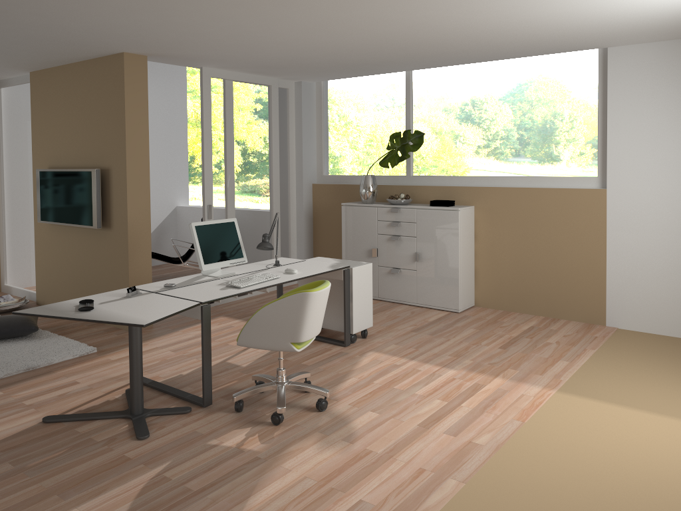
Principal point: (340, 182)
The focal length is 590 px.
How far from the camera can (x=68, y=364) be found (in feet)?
15.2

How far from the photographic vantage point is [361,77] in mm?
7304

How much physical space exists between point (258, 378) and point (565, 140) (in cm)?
380

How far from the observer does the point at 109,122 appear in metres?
5.63

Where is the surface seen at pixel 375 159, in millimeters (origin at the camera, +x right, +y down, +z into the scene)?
(431, -293, 7219)

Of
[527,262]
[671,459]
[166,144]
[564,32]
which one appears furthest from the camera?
[166,144]

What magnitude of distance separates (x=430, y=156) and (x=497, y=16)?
8.72ft

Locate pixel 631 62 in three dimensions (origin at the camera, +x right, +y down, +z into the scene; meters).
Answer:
(2.66, -1.10, 5.35)

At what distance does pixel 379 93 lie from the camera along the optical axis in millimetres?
7151

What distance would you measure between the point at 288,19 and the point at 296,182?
11.7 ft

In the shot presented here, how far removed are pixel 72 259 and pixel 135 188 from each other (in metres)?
1.28

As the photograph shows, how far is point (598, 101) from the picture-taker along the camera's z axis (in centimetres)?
562

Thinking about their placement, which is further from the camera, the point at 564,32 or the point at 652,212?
the point at 652,212

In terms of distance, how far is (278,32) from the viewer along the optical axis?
4713 mm

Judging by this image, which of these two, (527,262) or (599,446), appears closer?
(599,446)

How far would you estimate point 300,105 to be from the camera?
7.53m

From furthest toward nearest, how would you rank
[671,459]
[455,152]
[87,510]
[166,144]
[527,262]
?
[166,144] → [455,152] → [527,262] → [671,459] → [87,510]

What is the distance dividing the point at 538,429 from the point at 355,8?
2898 mm

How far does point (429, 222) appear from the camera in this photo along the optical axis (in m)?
6.25

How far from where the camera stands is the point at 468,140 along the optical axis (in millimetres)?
6468

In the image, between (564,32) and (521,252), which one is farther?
(521,252)

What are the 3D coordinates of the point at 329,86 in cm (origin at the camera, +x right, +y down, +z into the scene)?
(-14, -125, 762)

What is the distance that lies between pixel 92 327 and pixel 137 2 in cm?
340
